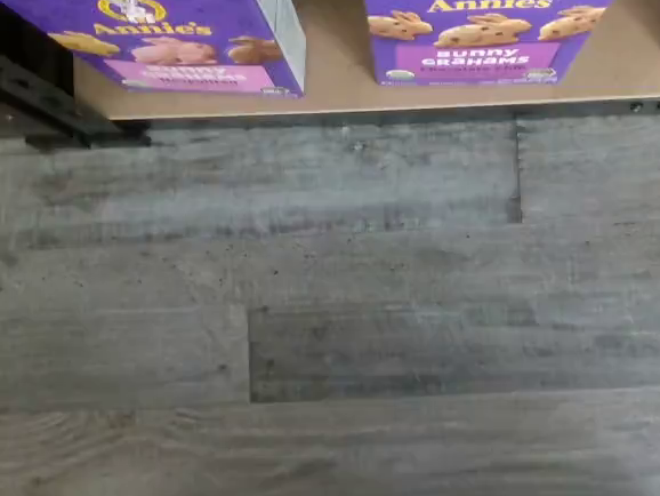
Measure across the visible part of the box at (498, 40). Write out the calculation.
Real size ≈ 13.4 cm
Opposite edges: (372, 40), (585, 40)
Size in pixels = 585 - 372 = 213 px
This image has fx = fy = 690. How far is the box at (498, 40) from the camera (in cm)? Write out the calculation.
Distance = focal length * real size / size in pixels = 690 * 13.4 / 213 = 43.4 cm
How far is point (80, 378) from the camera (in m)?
0.603
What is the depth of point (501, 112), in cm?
58.9
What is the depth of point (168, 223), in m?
0.606
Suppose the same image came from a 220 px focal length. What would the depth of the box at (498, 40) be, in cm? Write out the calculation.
Distance = focal length * real size / size in pixels = 220 * 13.4 / 213 = 13.8 cm
